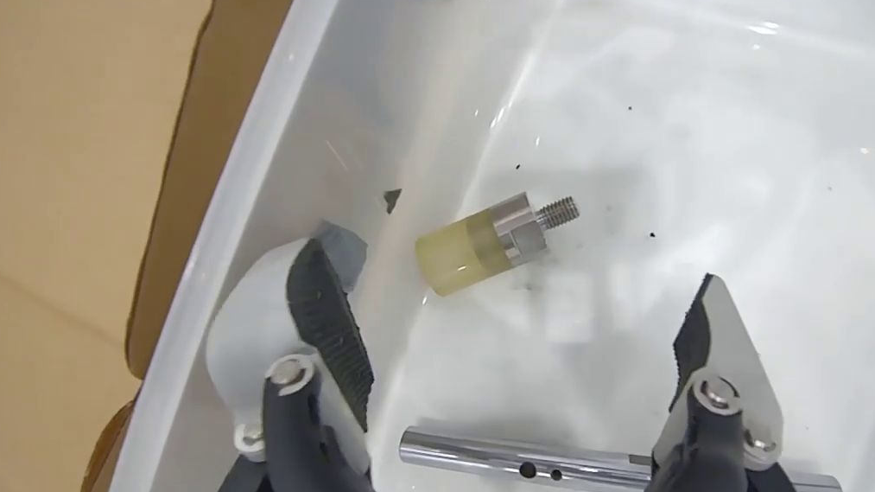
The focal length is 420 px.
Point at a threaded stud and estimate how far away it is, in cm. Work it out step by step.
Position in the image: (485, 240)
Endpoints: (421, 271), (576, 206)
Apparent size = √((576 − 421)² + (271 − 206)²) = 168 px
Actual size ≈ 6.4 cm
Distance = focal length × actual size ÷ apparent size = 420 × 6.4 ÷ 168 = 16.0 cm
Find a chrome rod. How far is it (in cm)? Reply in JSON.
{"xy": [527, 462], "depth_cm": 15.3}
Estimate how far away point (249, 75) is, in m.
0.10
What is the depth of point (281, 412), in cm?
7.7
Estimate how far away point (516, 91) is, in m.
0.17
